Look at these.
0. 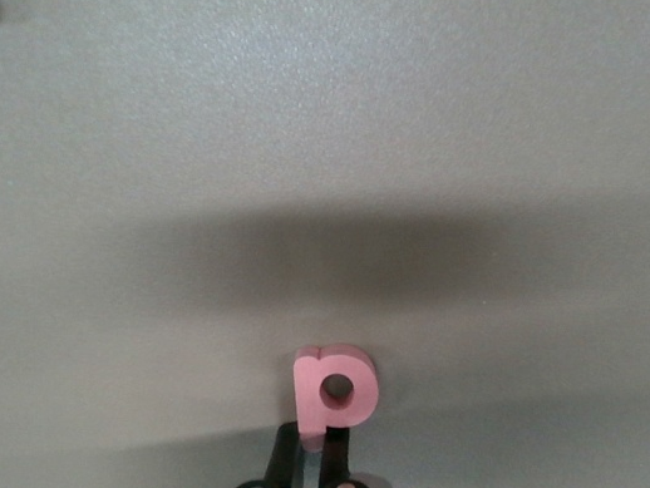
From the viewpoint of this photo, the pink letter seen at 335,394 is 0.15 metres away.
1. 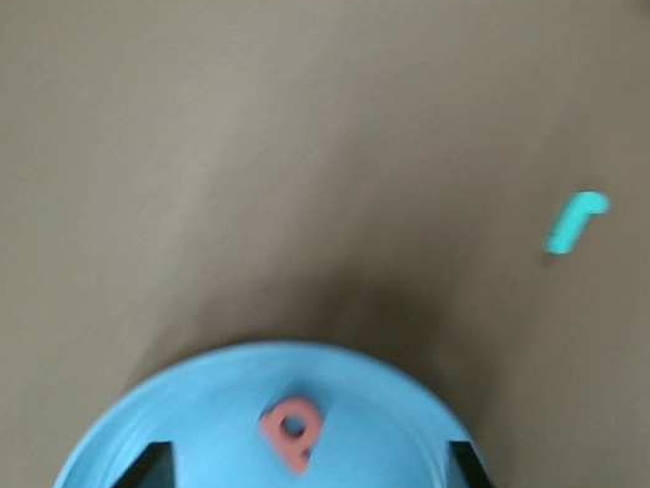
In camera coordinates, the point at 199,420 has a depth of 0.21 metres.
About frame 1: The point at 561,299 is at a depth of 0.23 metres.
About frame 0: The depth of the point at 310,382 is 0.14 metres.
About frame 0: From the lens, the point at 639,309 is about 0.14 metres away.
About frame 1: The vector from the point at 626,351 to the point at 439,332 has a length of 0.10 metres.
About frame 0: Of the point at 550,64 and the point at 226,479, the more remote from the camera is the point at 226,479.
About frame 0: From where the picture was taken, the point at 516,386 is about 0.15 metres away.
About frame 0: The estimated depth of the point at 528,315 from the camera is 0.14 metres.
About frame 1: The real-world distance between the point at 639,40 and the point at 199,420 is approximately 0.26 metres.
